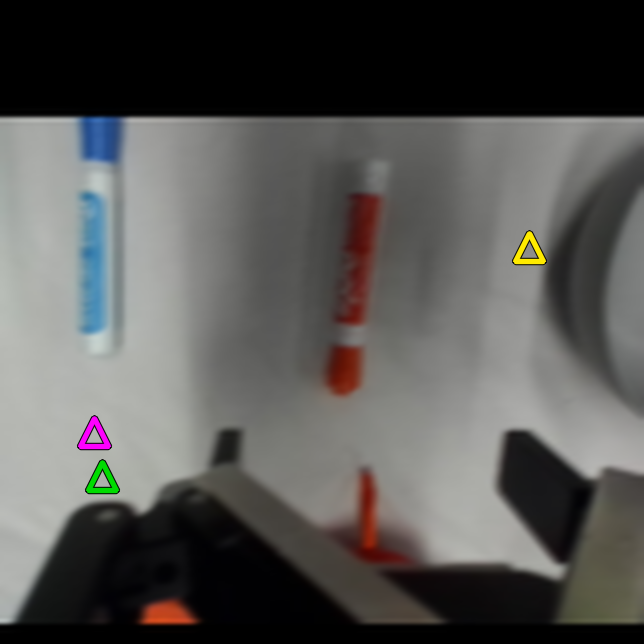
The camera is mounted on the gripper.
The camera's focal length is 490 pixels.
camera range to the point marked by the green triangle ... 27.0 cm
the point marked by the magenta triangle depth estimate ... 26.5 cm
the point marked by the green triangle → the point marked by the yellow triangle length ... 27.7 cm
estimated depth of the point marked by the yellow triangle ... 28.8 cm
